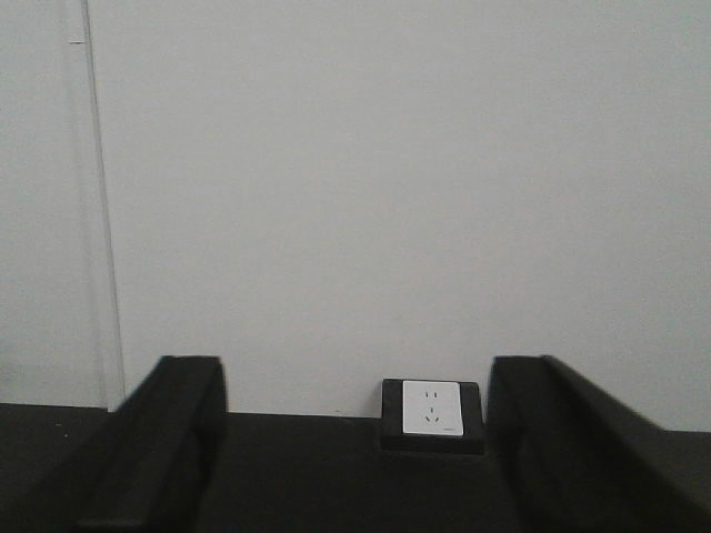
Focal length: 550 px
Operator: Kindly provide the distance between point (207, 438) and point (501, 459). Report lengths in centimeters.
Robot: 5.5cm
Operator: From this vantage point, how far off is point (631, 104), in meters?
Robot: 0.745m from the camera.
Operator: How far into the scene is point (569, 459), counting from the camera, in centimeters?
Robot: Roughly 8.3cm from the viewpoint.
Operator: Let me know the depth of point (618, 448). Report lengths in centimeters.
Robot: That's 8.1cm.
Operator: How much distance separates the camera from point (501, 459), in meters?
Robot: Looks like 0.104m.
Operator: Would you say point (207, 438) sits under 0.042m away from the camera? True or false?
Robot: false
